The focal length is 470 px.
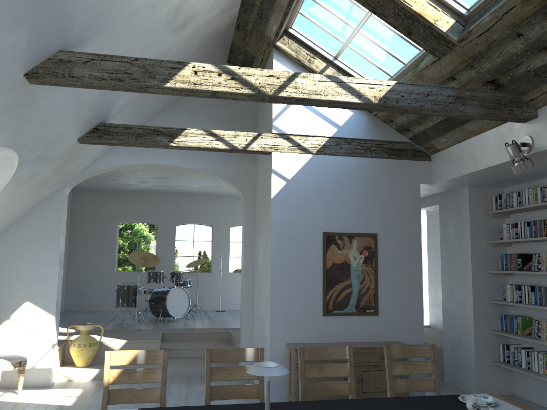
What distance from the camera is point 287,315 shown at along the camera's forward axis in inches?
229

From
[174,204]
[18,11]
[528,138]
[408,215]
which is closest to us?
[18,11]

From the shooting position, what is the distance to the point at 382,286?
6100mm

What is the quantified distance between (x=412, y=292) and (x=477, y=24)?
343 cm

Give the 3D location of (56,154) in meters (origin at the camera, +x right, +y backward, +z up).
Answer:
(-2.53, -5.54, 0.59)

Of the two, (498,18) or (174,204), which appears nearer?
(498,18)

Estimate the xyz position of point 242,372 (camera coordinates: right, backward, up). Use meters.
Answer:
(-0.25, -3.72, -1.32)

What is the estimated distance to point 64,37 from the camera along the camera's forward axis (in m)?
3.65

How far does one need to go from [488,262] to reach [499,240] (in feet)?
1.30

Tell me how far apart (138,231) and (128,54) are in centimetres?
778

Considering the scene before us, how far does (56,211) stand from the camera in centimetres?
664

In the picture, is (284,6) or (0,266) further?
(0,266)

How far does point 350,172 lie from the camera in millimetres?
6201

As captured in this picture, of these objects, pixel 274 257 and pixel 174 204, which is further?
pixel 174 204

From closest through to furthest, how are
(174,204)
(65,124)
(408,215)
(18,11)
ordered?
(18,11)
(65,124)
(408,215)
(174,204)

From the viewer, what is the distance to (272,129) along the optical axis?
19.9ft

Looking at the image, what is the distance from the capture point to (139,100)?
6.00 meters

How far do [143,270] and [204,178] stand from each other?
11.1 ft

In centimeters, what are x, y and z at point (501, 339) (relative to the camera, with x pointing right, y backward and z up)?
(305, -633, -180)

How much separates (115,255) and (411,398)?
962 cm

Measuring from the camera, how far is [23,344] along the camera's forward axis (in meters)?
6.36

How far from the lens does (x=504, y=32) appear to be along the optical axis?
12.9 feet

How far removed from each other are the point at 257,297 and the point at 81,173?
121 inches
